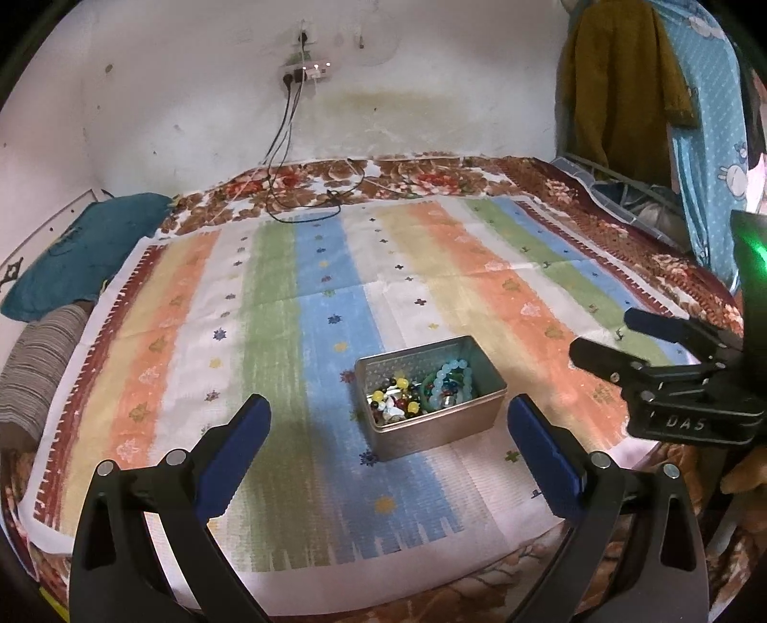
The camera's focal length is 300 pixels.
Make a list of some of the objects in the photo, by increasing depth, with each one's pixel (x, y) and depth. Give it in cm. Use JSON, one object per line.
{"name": "rectangular metal box", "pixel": [447, 425], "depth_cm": 26.9}
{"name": "white power strip", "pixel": [313, 70], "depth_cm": 69.3}

